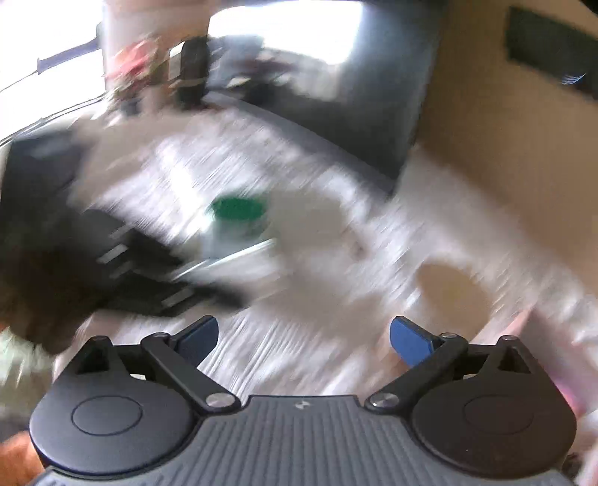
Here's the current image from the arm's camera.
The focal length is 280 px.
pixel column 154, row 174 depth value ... 46.3 cm.
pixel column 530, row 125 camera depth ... 24.1 cm.
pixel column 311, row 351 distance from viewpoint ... 25.0 cm.
